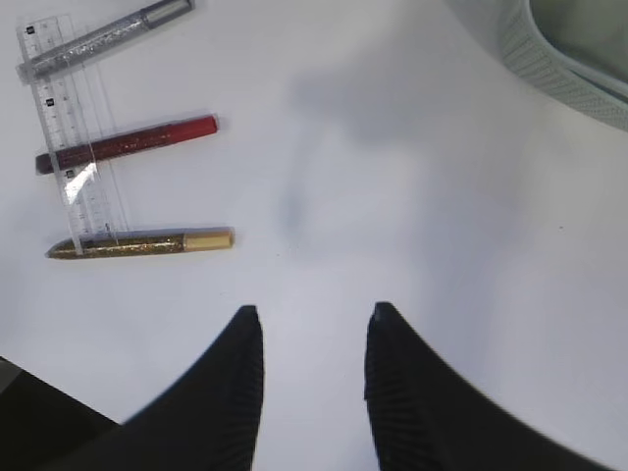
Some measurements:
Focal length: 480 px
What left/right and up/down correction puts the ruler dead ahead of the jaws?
165 millimetres to the left, 8 millimetres up.

